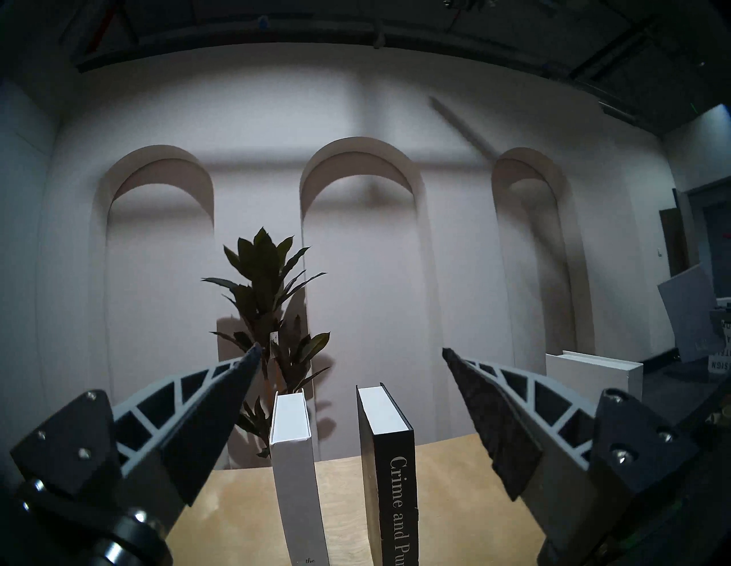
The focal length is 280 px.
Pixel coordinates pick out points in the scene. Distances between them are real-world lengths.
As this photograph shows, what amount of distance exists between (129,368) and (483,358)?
2.204 m

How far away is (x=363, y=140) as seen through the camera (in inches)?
68.87

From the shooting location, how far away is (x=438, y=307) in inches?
67.45

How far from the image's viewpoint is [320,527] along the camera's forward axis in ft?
0.805

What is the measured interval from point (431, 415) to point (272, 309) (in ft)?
4.091

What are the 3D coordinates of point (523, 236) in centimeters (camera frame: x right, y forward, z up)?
(128.3, 205.8, 34.4)

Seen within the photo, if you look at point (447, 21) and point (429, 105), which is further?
point (447, 21)

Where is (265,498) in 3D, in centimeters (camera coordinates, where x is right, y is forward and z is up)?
(-19.2, 51.3, -45.1)

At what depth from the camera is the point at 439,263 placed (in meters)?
1.710

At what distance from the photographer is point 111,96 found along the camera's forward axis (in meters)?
1.454

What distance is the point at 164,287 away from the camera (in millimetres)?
1592

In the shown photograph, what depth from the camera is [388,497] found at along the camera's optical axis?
24.7 centimetres

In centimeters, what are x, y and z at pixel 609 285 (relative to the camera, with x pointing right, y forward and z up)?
(200.2, 193.0, -3.4)

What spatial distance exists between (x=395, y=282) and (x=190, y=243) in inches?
52.27

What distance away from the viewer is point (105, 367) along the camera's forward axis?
4.753 feet

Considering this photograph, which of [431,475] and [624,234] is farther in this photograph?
[624,234]

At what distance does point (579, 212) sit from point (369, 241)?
1.678 meters

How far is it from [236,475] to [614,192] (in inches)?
126.04

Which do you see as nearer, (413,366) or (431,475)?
(431,475)

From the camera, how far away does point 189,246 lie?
1.645 meters

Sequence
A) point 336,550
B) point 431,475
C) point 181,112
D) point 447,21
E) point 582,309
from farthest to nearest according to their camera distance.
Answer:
1. point 447,21
2. point 582,309
3. point 181,112
4. point 431,475
5. point 336,550

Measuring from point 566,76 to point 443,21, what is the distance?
78.88 inches

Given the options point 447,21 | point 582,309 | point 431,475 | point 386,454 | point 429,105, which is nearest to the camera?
point 386,454
